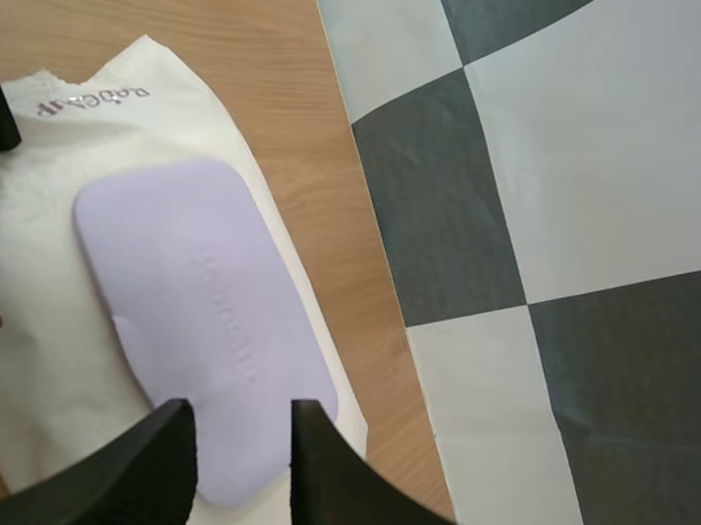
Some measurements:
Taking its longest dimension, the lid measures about 11.1 cm.
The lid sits 16.4 cm from the camera.
